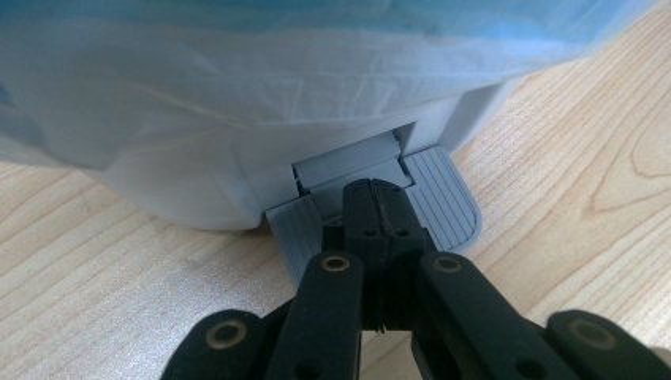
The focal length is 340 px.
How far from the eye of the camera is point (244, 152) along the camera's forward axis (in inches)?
3.09

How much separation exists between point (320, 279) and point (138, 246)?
0.089 m

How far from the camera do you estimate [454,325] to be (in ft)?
0.177

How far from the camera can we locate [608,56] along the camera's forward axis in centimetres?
15.9

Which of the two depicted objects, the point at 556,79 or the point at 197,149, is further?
the point at 556,79

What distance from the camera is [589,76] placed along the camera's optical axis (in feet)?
0.505

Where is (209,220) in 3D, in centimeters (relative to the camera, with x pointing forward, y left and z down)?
(10.8, 4.0, 1.0)

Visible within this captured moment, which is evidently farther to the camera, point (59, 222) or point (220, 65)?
point (59, 222)

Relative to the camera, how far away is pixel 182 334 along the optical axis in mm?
110

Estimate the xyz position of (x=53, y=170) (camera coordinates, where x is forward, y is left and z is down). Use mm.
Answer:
(134, 111, -8)

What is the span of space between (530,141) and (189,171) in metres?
0.130

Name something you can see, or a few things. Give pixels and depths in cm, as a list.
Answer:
- grey pedal (443, 197): 10.2 cm

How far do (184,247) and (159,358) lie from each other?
36mm

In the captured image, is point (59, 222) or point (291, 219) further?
point (59, 222)

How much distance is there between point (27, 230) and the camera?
12.4cm

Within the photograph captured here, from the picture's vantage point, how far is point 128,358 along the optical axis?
0.107 metres

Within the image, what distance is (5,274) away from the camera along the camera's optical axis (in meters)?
0.118

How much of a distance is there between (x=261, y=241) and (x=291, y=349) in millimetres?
78
